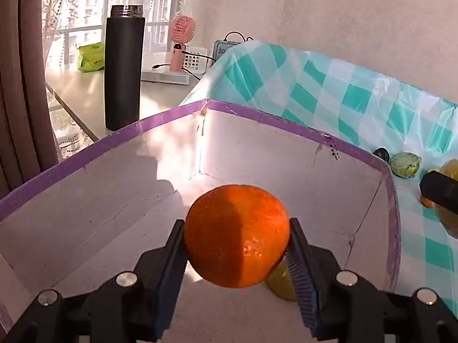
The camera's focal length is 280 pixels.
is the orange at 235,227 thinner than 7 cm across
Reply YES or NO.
YES
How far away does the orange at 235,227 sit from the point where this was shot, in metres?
approximately 0.097 m
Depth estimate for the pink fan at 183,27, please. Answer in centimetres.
approximately 74.8 cm
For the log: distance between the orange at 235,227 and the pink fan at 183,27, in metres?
approximately 0.791 m
